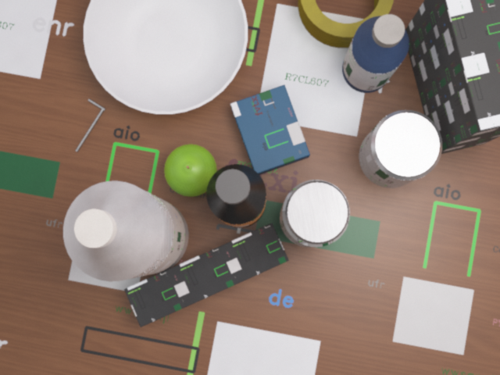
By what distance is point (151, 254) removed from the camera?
66.5 cm

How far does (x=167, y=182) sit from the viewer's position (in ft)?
2.881

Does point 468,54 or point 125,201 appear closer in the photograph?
point 125,201

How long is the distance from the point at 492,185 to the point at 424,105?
0.404 ft

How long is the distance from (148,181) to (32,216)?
14.2cm

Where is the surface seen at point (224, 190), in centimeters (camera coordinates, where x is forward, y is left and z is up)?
(67.8, 2.2, -0.2)

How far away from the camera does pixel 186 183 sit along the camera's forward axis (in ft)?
2.820

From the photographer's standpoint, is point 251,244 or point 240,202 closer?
point 240,202

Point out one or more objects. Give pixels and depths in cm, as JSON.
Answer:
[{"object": "can", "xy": [401, 149], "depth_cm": 80.0}, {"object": "box", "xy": [206, 275], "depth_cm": 86.6}]

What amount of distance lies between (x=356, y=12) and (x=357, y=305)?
1.138 feet

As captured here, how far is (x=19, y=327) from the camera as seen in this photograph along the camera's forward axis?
900 millimetres

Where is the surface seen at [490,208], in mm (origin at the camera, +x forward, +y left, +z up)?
(903, -281, -25)

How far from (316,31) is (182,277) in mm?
322

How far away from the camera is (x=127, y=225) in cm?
63.1

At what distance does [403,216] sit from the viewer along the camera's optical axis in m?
0.904

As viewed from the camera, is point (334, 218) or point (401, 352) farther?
point (401, 352)

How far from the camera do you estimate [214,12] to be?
914 mm

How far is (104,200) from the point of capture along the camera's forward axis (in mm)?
640
